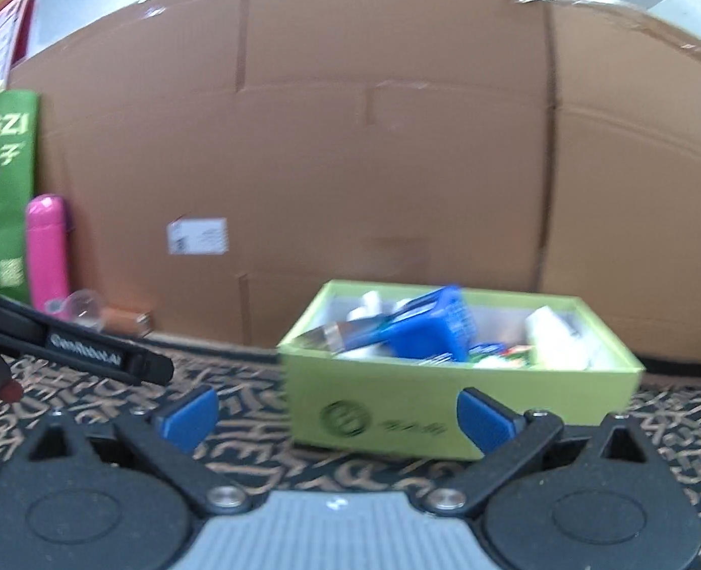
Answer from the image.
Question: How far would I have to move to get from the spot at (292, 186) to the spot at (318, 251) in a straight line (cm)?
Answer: 7.5 centimetres

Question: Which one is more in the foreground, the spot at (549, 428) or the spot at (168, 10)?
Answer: The spot at (549, 428)

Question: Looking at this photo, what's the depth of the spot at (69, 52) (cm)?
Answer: 36.8 centimetres

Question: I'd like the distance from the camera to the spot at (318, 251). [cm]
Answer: 40.0 centimetres

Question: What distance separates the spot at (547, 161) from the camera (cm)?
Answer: 33.6 centimetres

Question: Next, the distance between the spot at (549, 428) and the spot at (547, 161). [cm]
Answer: 34.4 centimetres

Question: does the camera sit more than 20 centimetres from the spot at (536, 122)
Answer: Yes

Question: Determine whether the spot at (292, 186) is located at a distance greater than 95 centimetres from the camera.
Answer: No

